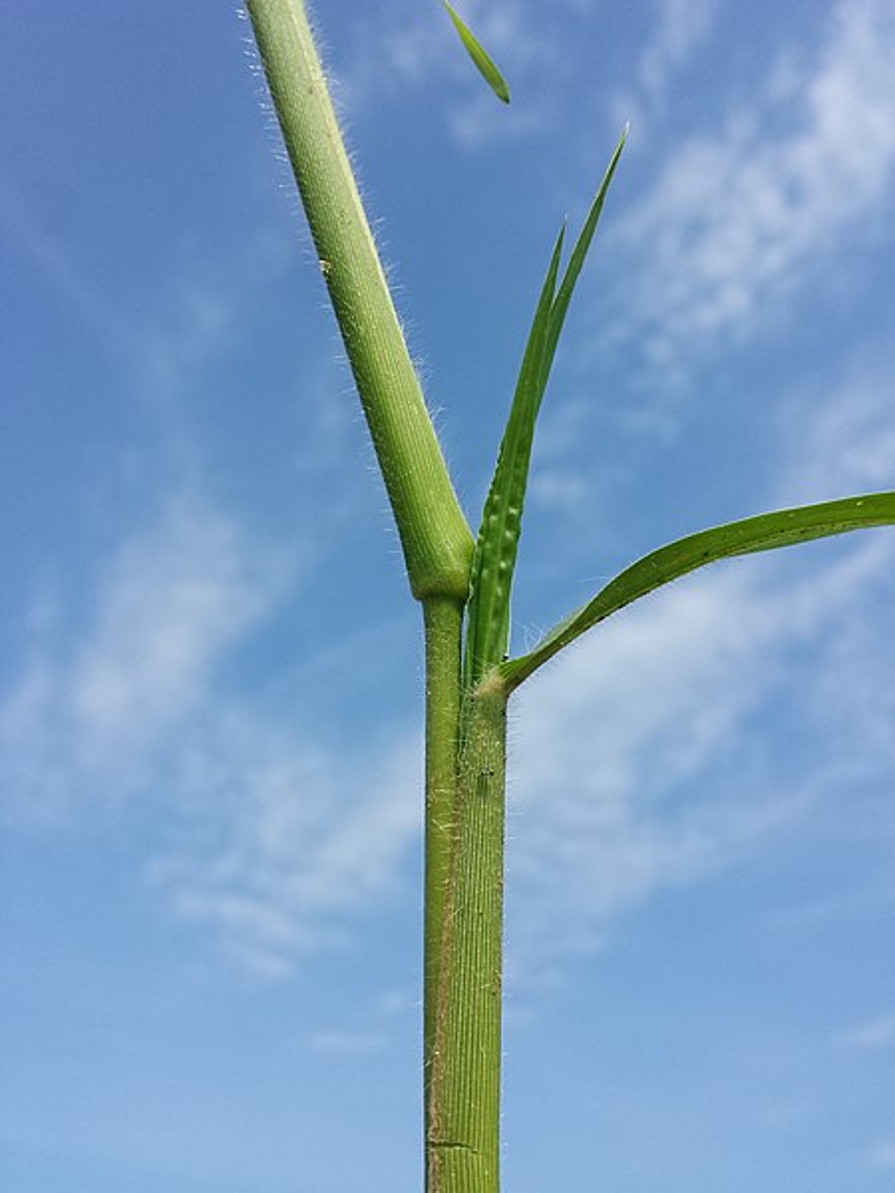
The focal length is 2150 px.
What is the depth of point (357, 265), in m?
0.21
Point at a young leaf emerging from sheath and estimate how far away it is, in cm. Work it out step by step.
Pixel: (520, 458)
Opposite edges: (468, 688), (623, 136)
Size in the image = sqrt((623 - 468)**2 + (688 - 136)**2) = 573 px
Physical size ~ 5.5 cm
Distance = focal length * physical size / size in the image = 2150 * 5.5 / 573 = 20.6 cm
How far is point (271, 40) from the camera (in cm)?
22.2
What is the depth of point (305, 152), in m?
0.21
